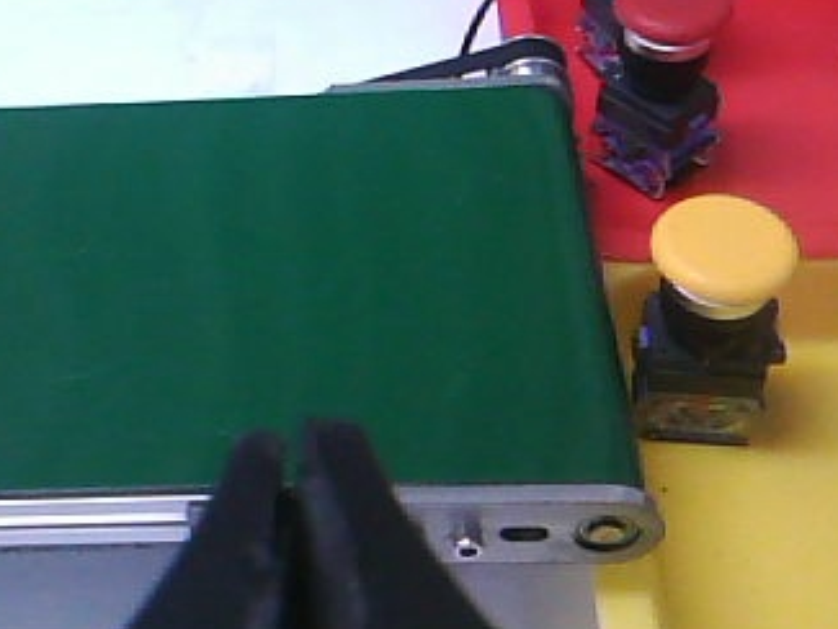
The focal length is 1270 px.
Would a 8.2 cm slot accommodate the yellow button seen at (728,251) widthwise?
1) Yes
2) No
1)

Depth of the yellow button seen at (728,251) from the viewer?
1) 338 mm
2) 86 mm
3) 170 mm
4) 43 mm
1)

